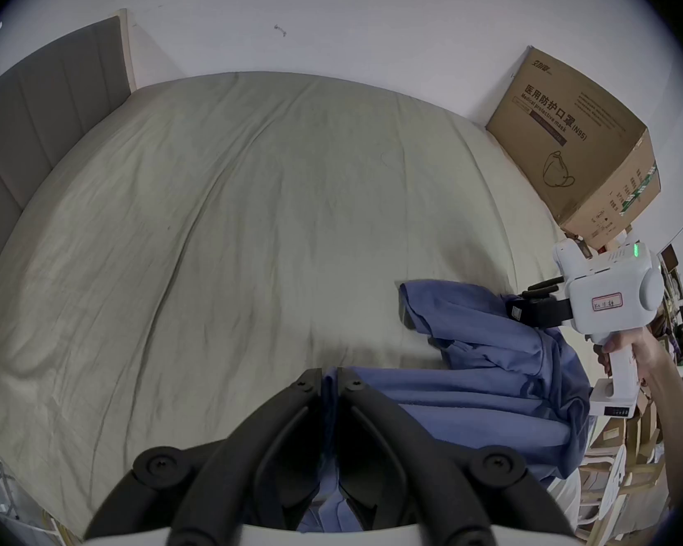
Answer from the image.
Depth check: which is nearer the camera, pixel [428, 166] or pixel [289, 191]? Pixel [289, 191]
Say which is more distant from the camera: pixel [255, 351] or pixel [467, 309]. Pixel [467, 309]
Pixel [294, 211] to pixel [145, 417], how far? 28.1 cm
Would you say pixel [294, 211] or pixel [145, 417] is farther from the camera? Pixel [294, 211]
What's the as-the-crow-flies distance from pixel [428, 166] to pixel [255, 351]? 44.3 cm
Estimate depth: pixel [502, 116]. 71.8 cm
